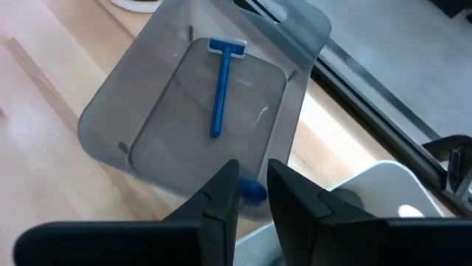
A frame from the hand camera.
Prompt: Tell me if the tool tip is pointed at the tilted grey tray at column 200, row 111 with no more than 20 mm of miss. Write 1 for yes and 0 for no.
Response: 0

